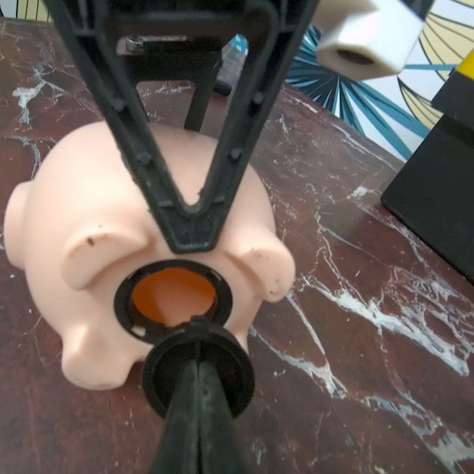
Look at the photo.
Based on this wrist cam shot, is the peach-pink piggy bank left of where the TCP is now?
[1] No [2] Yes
[2]

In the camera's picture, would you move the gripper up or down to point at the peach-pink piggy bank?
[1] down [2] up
[2]

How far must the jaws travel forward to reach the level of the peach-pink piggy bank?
1.7 cm

